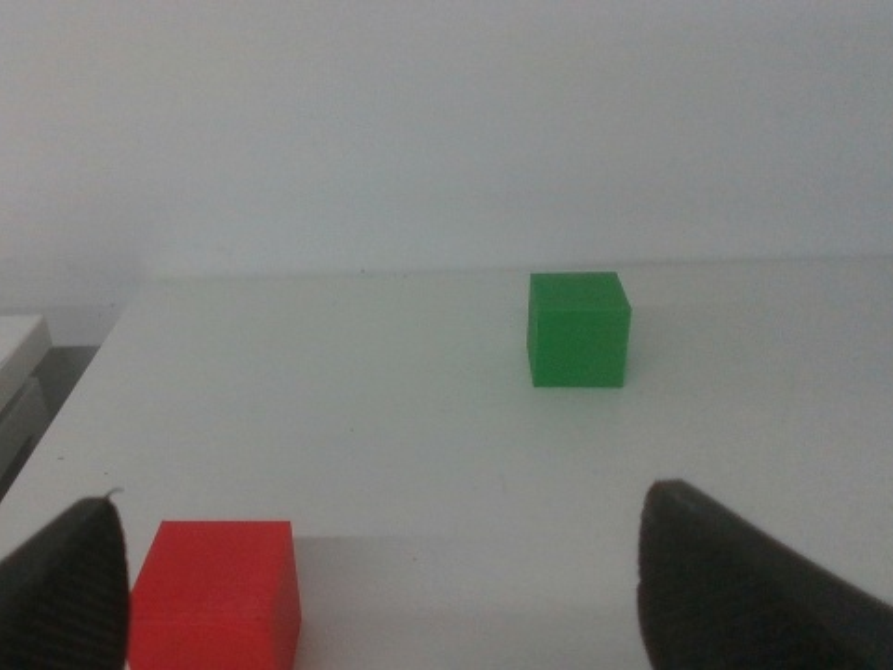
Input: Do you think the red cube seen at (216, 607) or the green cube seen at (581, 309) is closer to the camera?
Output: red cube
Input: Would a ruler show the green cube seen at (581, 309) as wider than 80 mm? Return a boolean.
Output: False
